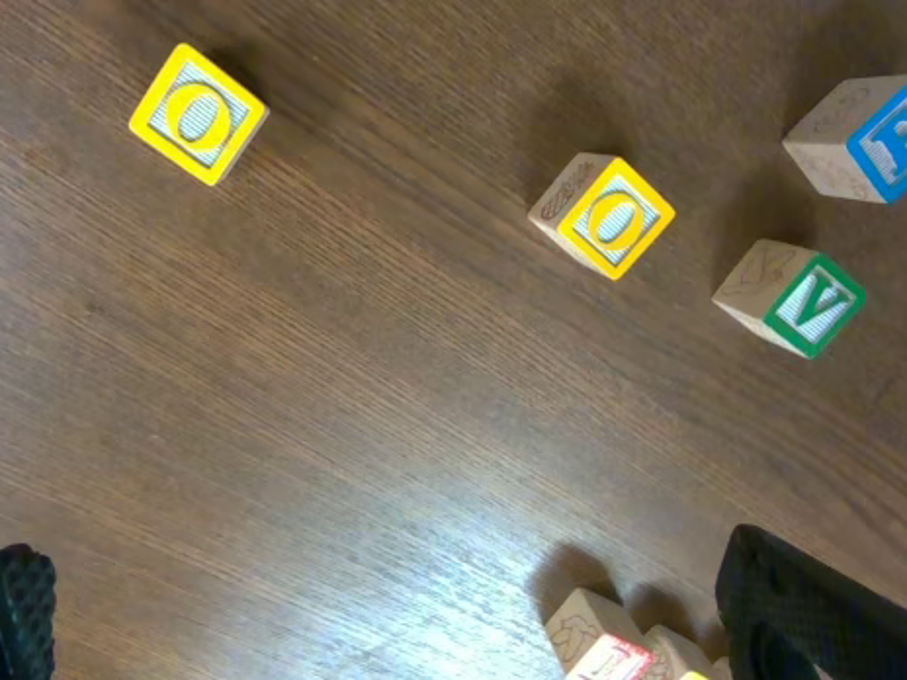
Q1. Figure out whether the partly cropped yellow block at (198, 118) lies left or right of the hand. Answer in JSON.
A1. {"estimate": "left"}

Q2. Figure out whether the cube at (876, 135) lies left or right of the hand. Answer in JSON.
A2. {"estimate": "right"}

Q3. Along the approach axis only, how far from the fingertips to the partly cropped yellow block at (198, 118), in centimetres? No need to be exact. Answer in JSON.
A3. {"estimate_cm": 13}

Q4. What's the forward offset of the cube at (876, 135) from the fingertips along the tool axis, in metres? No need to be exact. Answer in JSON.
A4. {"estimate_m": 0.15}

